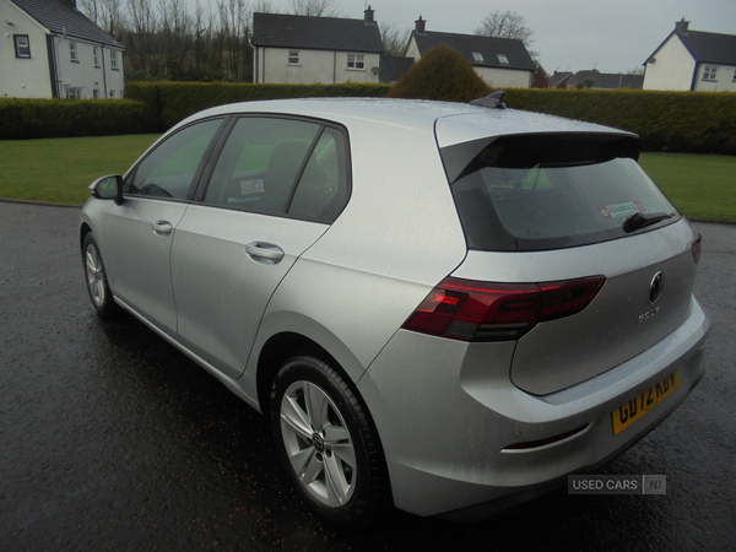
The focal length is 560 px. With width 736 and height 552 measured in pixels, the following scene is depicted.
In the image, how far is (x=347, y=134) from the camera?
2.38m

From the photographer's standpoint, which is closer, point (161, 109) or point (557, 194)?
point (557, 194)

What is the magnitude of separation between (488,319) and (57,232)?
788 centimetres

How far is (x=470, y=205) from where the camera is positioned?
1.90m

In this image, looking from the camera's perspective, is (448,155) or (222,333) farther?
(222,333)

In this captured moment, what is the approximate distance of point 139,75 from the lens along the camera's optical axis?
52.3 meters

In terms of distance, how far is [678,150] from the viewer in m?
25.3

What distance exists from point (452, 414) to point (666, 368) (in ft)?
3.26

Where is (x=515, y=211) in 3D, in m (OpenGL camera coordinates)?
(0.52, 0.23, -1.95)

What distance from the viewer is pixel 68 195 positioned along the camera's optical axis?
11.0m

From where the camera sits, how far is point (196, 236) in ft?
9.58

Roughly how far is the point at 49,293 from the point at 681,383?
17.1ft

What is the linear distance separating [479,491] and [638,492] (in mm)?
1223

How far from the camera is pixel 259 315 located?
2459mm

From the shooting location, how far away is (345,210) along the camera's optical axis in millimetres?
2234

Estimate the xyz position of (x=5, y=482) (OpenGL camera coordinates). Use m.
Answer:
(-1.68, -0.96, -2.59)

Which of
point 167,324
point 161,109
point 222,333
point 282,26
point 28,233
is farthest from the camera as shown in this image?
point 282,26

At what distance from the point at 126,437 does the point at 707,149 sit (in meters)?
28.0

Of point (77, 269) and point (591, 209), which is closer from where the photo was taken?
point (591, 209)

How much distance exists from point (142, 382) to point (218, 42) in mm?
60624

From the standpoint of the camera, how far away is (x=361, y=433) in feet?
6.70

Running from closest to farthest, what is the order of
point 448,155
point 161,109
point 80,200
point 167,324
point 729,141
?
point 448,155
point 167,324
point 80,200
point 729,141
point 161,109

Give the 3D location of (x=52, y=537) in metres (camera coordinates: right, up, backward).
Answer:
(-1.28, -1.06, -2.26)
